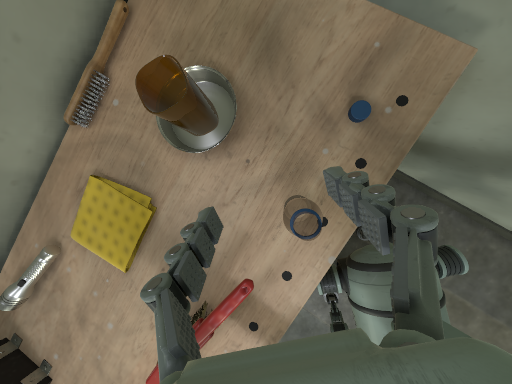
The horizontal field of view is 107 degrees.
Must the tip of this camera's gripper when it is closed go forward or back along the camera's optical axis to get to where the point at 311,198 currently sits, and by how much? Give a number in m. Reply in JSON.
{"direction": "forward", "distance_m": 0.194}

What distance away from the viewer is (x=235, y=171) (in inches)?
14.35

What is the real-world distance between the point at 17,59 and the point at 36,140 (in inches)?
5.97

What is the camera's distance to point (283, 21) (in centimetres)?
34.4

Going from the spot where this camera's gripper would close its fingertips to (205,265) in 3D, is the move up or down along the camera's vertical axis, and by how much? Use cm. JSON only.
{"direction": "down", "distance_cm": 3.7}

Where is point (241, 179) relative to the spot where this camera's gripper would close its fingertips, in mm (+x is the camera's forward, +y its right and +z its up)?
(214, -39, 35)

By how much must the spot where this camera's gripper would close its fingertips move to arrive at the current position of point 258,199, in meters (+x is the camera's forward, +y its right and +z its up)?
(0.210, -0.007, -0.003)

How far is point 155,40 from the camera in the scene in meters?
0.385

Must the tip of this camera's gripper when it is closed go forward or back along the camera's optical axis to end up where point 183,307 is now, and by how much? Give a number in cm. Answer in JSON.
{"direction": "back", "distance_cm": 5.1}

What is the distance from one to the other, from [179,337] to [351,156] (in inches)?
13.62

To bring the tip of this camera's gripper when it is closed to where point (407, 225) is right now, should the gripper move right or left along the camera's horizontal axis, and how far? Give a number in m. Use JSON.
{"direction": "right", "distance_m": 0.046}

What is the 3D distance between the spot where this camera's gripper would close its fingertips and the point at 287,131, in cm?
23.7

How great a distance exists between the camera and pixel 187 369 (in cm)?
4.6

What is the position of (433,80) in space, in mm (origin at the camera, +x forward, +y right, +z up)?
(309, 287, 180)

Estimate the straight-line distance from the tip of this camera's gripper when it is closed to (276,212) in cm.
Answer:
20.8

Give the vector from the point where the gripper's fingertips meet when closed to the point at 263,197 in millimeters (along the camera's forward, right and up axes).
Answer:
(208, 3, 1)

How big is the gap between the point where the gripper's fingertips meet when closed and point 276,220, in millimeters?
211

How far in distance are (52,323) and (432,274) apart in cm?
70.6

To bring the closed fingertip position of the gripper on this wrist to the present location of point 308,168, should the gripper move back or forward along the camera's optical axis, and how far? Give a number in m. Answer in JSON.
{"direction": "forward", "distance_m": 0.194}

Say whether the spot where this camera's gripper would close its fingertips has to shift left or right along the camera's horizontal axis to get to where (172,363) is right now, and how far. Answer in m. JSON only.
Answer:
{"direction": "left", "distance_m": 0.039}
